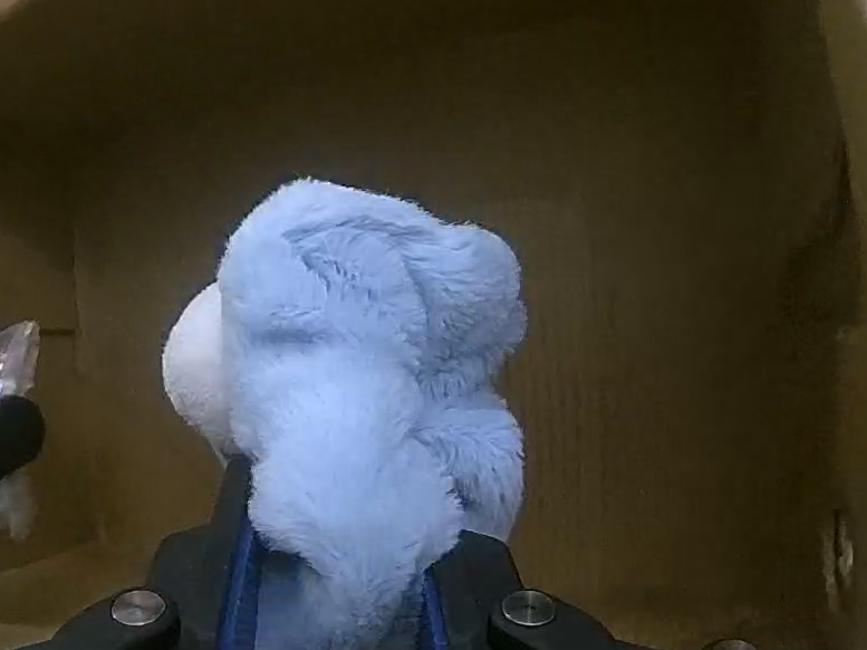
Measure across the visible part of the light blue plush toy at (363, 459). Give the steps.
Physical size ≈ 5.4 cm
Edge pixels: (218, 457), (524, 462)
Size in pixels = √((524 − 218)² + (462 − 457)²) = 306 px
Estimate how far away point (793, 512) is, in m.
0.151
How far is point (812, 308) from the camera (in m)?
0.139
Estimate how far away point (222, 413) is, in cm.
12.0
